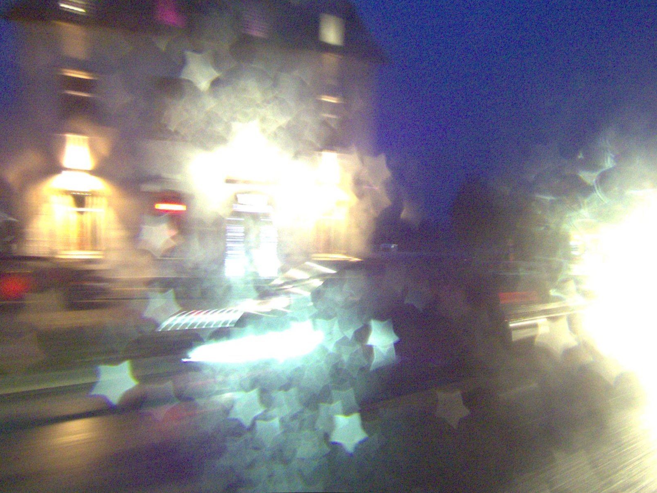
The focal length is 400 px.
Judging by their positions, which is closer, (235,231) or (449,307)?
(449,307)

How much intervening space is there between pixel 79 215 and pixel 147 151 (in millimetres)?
3326

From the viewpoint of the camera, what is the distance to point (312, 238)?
16.4m

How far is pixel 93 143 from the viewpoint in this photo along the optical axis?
14281mm

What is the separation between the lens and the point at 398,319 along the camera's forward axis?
3.81m

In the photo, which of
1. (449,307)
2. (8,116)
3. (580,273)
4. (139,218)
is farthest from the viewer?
(580,273)

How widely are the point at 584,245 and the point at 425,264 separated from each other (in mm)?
26078

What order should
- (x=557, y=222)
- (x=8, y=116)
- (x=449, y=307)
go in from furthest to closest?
(x=557, y=222) > (x=8, y=116) > (x=449, y=307)

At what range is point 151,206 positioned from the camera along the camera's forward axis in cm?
1491

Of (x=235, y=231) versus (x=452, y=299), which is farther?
(x=235, y=231)

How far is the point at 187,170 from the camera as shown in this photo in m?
15.1

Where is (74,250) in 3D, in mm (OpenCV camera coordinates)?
(-9240, 135, 14459)

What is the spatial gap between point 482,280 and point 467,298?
41 centimetres

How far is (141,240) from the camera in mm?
14881

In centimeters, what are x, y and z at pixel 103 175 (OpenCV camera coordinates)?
(-815, -246, 1442)

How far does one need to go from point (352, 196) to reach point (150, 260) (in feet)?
27.0

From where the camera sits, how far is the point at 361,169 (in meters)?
16.8

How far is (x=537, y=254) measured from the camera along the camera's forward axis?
168 ft

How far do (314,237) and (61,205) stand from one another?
9358 millimetres

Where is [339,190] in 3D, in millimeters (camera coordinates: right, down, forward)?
(437, -2211, 16607)

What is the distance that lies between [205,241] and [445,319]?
507 inches

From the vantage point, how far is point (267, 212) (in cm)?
1581

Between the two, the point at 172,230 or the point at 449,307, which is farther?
the point at 172,230
